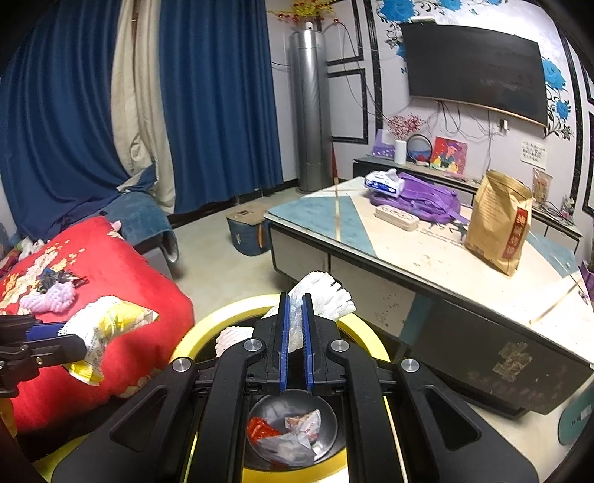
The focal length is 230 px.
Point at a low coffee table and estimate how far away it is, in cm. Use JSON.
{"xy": [426, 253], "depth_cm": 55.7}
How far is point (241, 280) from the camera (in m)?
1.20
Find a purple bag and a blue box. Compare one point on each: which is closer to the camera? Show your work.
Purple bag: pixel (419, 196), depth ≈ 79.4 cm
Blue box: pixel (246, 230), depth ≈ 131.2 cm
Compare the depths: 79.4 < 131.2
Answer: purple bag
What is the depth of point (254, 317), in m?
0.34
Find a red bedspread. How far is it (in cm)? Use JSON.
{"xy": [123, 275], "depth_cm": 29.2}
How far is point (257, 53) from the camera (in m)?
1.57
